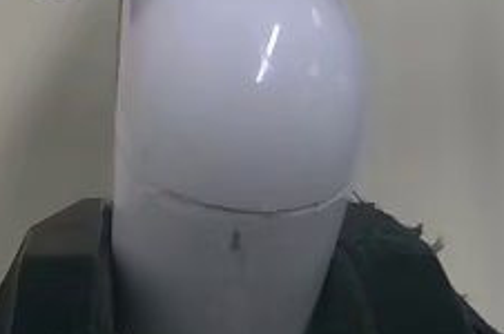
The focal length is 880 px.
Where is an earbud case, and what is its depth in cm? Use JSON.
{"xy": [237, 136], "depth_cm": 6.6}
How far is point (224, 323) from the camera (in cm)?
7.5
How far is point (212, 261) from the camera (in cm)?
7.1
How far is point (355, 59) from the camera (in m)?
0.068
